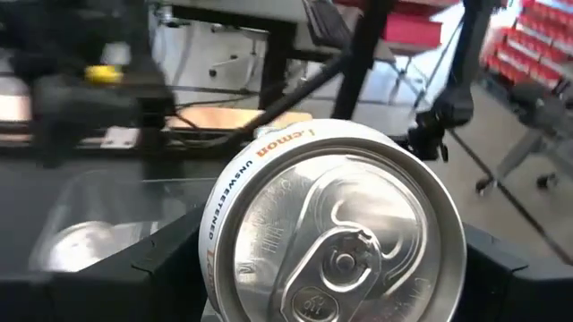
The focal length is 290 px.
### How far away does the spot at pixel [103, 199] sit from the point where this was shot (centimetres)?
That's 47.8 centimetres.

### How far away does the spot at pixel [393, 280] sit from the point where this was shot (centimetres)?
That's 6.6 centimetres.

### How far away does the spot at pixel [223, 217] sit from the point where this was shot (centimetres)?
That's 6.5 centimetres.

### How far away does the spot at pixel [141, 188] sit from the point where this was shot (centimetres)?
That's 50.7 centimetres.

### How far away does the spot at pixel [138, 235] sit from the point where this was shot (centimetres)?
That's 43.8 centimetres.

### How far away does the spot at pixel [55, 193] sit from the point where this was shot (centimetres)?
That's 47.1 centimetres.

